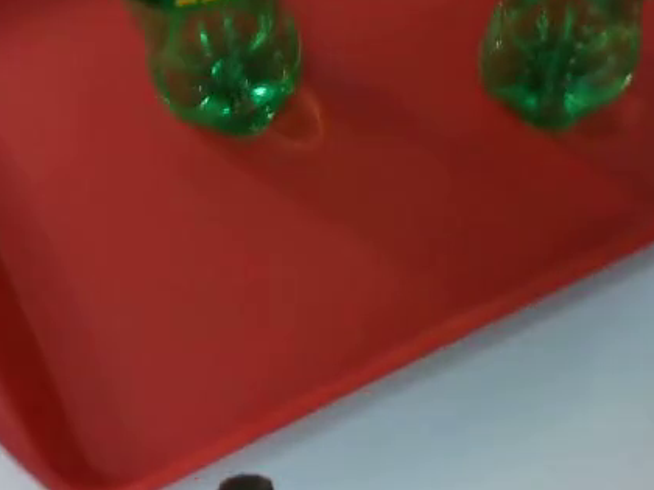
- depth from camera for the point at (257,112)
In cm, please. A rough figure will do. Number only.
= 39
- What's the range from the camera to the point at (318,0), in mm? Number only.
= 420
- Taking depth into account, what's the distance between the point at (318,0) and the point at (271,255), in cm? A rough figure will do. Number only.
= 12
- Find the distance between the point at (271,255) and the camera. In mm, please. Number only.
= 376
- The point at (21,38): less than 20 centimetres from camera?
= no
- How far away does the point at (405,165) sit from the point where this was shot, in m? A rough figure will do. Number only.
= 0.39
